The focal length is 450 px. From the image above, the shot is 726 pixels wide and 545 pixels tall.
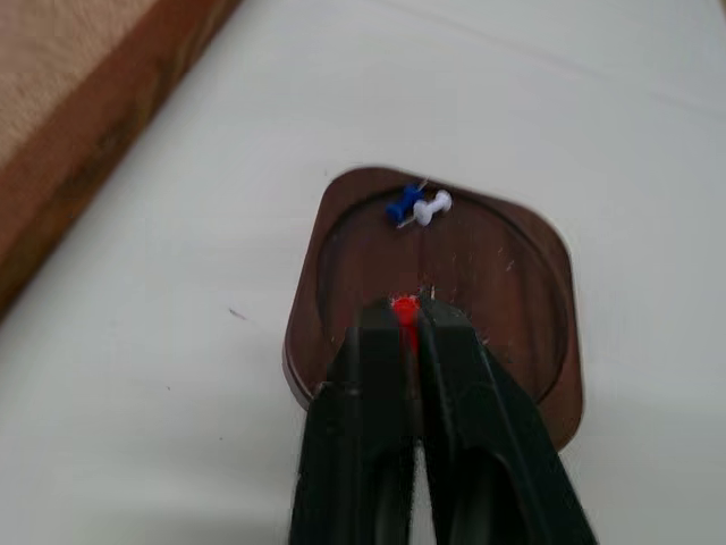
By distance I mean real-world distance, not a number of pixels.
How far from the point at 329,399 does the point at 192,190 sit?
10.6 centimetres

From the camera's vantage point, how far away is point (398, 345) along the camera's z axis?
74mm

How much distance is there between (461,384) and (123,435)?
8.7cm

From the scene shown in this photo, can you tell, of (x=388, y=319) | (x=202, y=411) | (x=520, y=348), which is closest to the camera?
(x=388, y=319)

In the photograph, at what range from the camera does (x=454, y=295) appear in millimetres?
143

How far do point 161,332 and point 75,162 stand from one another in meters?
0.058

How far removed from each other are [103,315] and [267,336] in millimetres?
45

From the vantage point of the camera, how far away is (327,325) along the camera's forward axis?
12.9 centimetres

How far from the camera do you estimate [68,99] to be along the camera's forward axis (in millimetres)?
143

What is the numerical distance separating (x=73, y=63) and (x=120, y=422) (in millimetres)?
123

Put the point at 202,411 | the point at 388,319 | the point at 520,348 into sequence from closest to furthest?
1. the point at 388,319
2. the point at 202,411
3. the point at 520,348

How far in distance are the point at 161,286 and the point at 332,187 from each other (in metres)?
0.062

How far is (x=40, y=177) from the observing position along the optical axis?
0.127 metres

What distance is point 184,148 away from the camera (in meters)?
0.154

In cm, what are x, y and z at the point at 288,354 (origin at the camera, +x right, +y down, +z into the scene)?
(-1.9, 2.3, 12.2)

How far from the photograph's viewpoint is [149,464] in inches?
4.18

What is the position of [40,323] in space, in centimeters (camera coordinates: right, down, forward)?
(-8.4, 1.3, 11.6)

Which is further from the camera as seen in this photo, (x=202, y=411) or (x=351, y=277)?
(x=351, y=277)

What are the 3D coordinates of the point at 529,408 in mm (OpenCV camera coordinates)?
(25, 20, 65)

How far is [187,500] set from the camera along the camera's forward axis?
0.342 feet

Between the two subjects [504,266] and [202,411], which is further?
[504,266]

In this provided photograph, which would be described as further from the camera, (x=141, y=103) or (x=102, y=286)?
(x=141, y=103)

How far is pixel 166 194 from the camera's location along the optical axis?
5.67 inches
